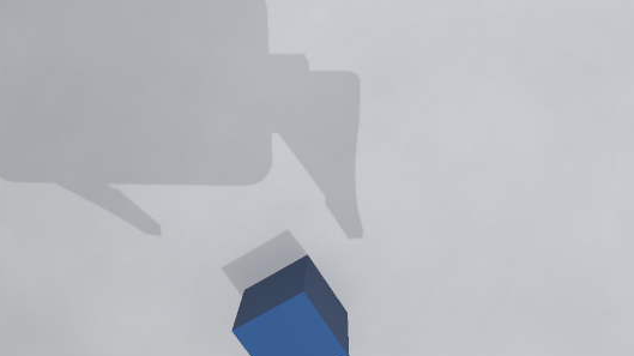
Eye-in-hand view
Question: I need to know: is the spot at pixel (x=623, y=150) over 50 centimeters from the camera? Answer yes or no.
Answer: No.

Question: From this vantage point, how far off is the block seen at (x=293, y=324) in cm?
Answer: About 20.9 centimeters.

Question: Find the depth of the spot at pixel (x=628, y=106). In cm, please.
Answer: About 21.3 centimeters.

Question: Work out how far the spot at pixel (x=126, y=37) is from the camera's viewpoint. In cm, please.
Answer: About 21.1 centimeters.

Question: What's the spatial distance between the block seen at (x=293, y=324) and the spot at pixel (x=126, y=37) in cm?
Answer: About 11.9 centimeters.

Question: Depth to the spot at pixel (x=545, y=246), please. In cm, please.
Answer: About 23.0 centimeters.

